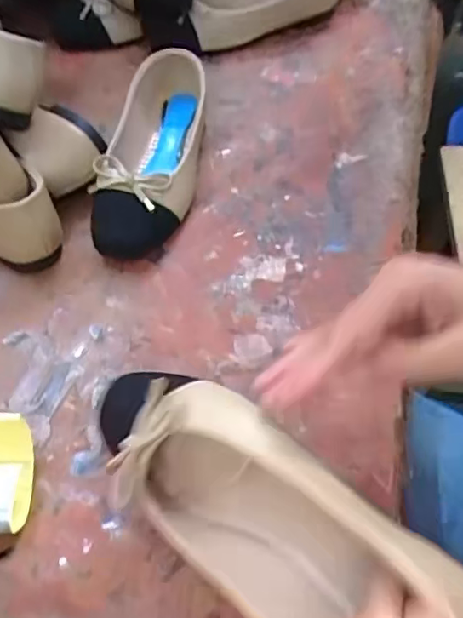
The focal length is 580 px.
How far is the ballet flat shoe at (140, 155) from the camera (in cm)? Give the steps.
Edge pixels: (162, 50), (131, 261)
True size across the view ≈ 20.1 cm
Size in pixels = sqrt((162 - 131)^2 + (261 - 50)^2) = 213 px
Depth = focal length * true size / size in pixels = 580 * 20.1 / 213 = 54.7 cm
